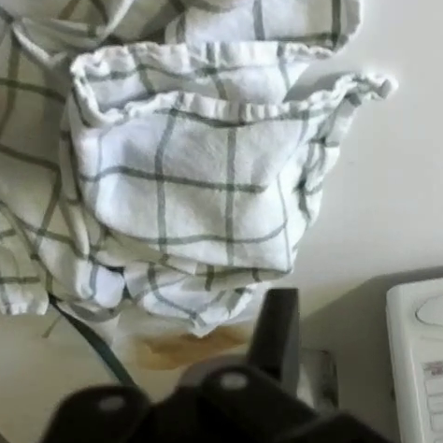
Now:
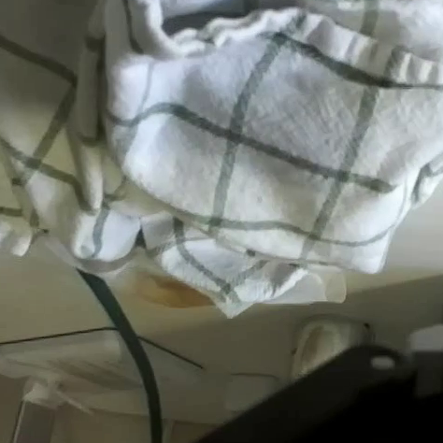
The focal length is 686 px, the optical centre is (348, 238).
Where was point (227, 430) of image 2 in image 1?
on the gripper
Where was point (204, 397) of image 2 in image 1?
out of view
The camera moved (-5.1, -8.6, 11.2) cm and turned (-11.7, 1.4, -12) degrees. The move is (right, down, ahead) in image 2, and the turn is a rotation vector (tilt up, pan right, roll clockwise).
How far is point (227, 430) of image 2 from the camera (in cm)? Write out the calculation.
Match in image 1: it moves with the camera, so can't triangulate
Depth by eye: about 10.2 cm
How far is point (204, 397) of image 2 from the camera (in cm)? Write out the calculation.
Match in image 1: out of view, so can't triangulate
Depth by eye: about 65.6 cm
